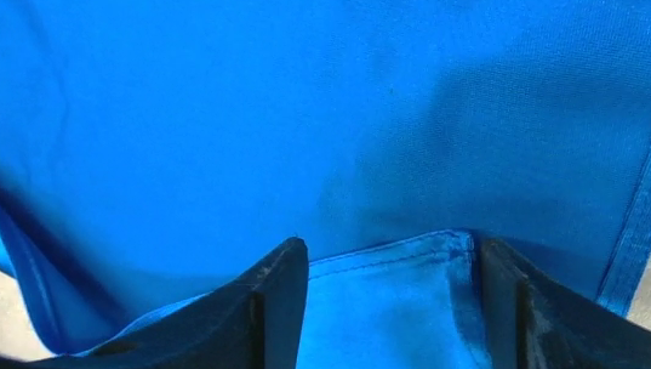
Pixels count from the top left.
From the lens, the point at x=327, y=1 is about 5.6 inches away.
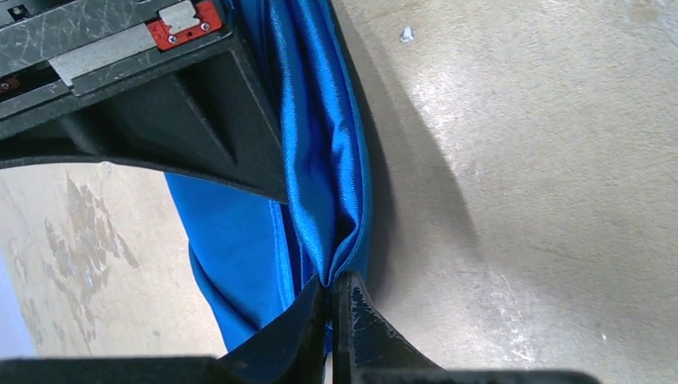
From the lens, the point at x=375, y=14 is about 6.6 inches away.
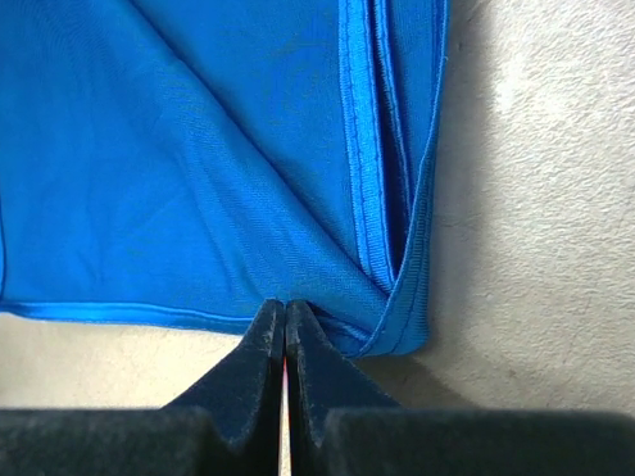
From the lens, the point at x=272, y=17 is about 5.8 inches away.
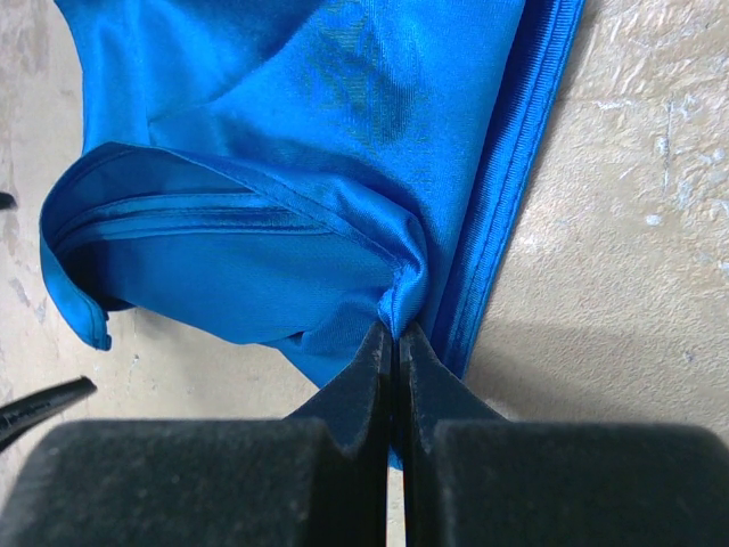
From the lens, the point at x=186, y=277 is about 8.1 inches away.
